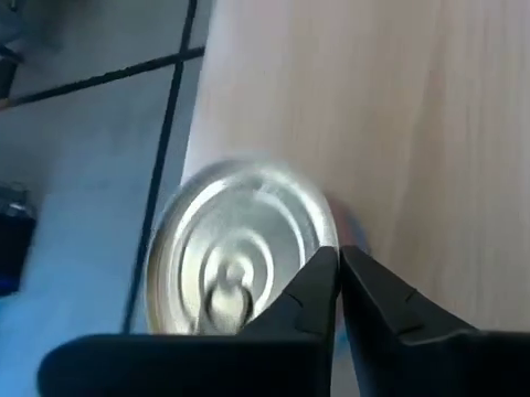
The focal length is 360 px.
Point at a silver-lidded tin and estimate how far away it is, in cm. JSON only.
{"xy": [247, 224], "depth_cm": 13.8}
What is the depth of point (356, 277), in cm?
8.2
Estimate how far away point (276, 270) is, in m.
0.129
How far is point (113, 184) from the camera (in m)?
1.977
